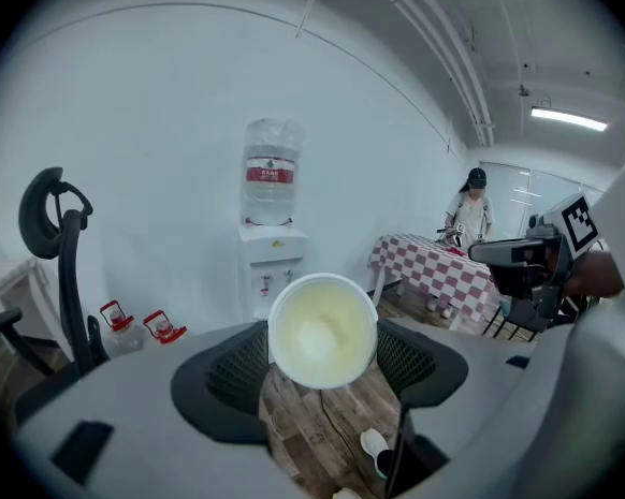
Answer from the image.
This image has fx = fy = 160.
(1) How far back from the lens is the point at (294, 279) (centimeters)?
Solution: Roughly 76.4 centimeters from the viewpoint.
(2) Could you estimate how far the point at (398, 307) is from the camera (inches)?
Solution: About 59.7 inches.
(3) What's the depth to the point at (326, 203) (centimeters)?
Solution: The camera is 100.1 centimeters from the point at (326, 203).
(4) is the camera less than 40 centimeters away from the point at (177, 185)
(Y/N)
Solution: N.
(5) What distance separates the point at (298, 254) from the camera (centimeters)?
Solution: It's roughly 69.7 centimeters from the lens.
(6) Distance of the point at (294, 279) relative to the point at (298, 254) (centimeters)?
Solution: Around 14.0 centimeters.
